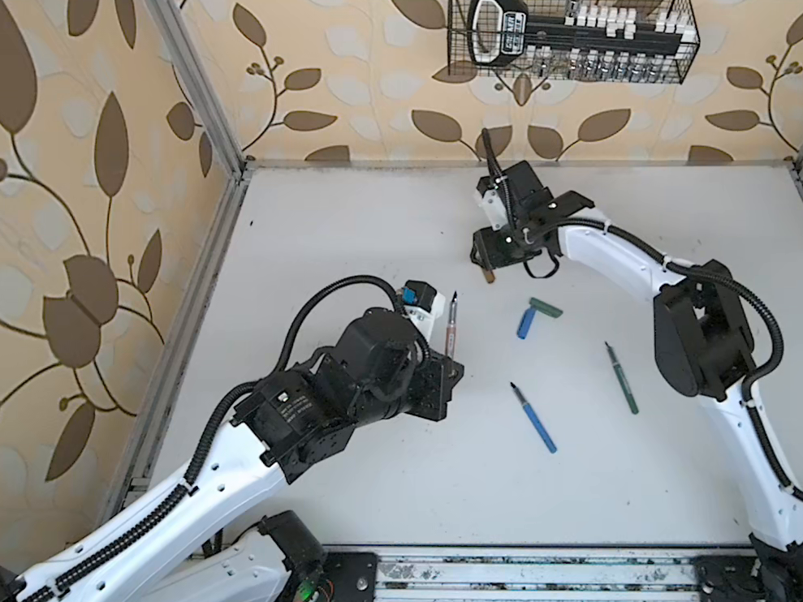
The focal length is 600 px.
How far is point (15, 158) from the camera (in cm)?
69.9
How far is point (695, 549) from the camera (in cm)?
78.3
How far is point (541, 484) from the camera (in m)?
0.845
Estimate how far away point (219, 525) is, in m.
0.473
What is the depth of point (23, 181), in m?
0.711
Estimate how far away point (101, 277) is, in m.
0.864
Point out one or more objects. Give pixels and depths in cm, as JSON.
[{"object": "green pen", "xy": [635, 409], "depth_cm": 89.9}, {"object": "blue pen", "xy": [535, 419], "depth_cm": 88.9}, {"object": "aluminium base rail", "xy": [735, 593], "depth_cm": 74.2}, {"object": "black tool in basket", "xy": [502, 27], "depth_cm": 84.6}]
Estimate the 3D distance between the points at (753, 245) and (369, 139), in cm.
76.7
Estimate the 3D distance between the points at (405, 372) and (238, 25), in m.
0.746
